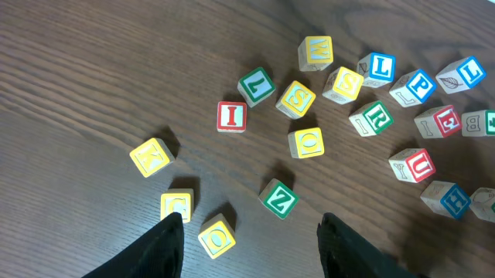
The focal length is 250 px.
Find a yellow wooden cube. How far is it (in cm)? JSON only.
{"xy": [151, 157], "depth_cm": 25.3}
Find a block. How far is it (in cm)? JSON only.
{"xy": [217, 235], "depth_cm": 25.7}
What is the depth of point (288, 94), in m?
0.272
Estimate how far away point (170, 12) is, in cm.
29.3
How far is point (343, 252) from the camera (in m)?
0.069
